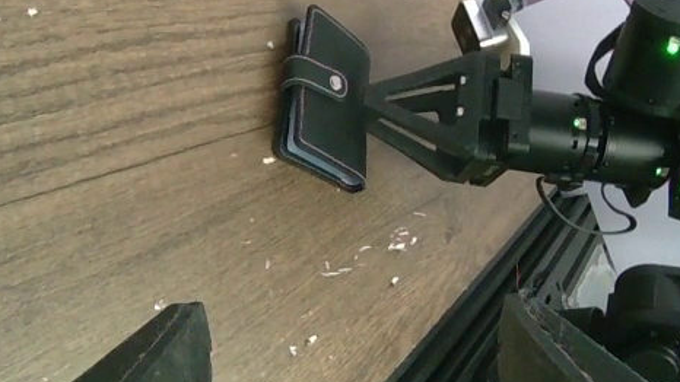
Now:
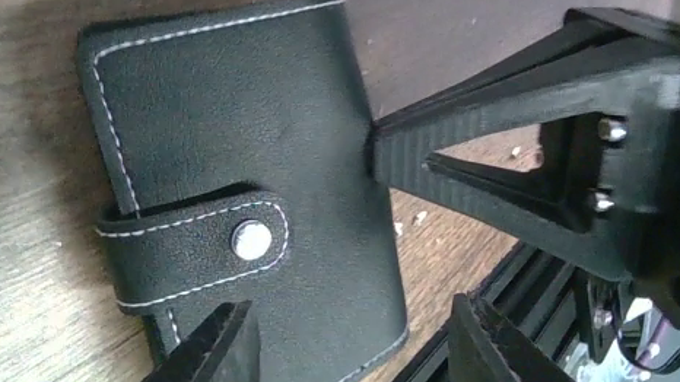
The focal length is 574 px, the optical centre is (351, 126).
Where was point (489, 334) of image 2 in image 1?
on the gripper
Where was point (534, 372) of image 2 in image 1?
on the gripper
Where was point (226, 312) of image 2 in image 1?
on the gripper
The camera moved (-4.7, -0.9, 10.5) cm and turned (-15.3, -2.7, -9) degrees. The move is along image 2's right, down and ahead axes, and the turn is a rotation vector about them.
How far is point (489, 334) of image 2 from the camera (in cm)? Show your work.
Match in image 1: it moves with the camera, so can't triangulate
Estimated depth ≈ 7.7 cm
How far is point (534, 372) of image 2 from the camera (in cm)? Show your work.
Match in image 1: it moves with the camera, so can't triangulate
Estimated depth ≈ 6.6 cm
